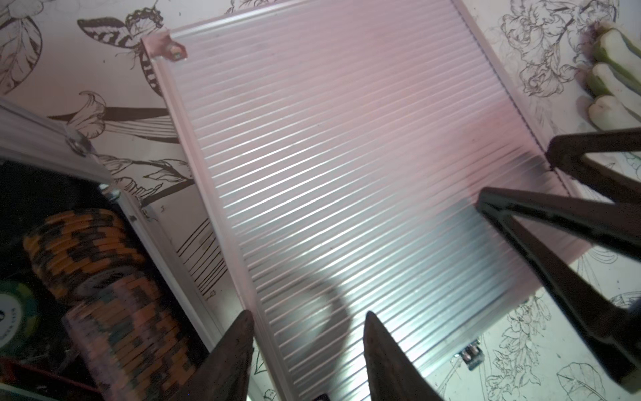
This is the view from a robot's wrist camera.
Which one is less deep in the scene, the spot at [175, 269] or the spot at [142, 318]?
Going with the spot at [142, 318].
Quick check: how far is the spot at [347, 306] from the closed silver ribbed-aluminium case seen at [346, 174] in cm? A rough figure will do.
I get 6cm.
Where along the depth axis is the closed silver ribbed-aluminium case seen at [346, 174], counting from the camera in cm? A rough figure will do.
I'd say 12cm.
Is the spot at [104, 341] more remote from the camera than the spot at [564, 118]?
No
i need the depth for the spot at [347, 306]
(in cm) A rough figure will do.
11cm.
distance the spot at [104, 341] and the spot at [287, 140]
(in cm) A rough figure will do.
It's about 12cm.
Say whether the spot at [287, 140] is located less than 8cm from the camera that shot this.
No
